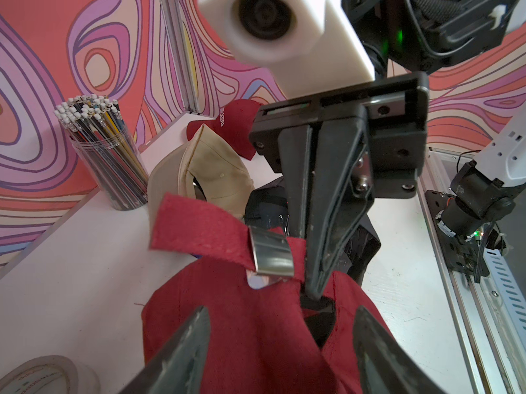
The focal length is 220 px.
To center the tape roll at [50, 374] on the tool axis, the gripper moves 26.6 centimeters to the left and 20.4 centimeters down.
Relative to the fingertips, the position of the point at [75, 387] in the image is lower.
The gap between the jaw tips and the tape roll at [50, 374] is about 34.4 centimeters.
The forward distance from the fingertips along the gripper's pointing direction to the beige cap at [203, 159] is 36.1 centimeters.
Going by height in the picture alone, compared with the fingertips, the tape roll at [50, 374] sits lower.
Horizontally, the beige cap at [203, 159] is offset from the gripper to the left.
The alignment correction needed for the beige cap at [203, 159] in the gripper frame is 14.9 centimeters to the left and 5.4 centimeters down.
